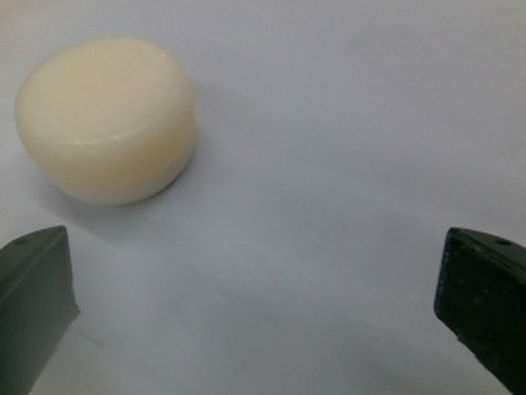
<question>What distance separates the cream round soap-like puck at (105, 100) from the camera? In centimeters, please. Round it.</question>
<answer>14cm.</answer>
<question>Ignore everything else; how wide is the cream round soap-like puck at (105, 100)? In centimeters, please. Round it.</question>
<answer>6cm.</answer>
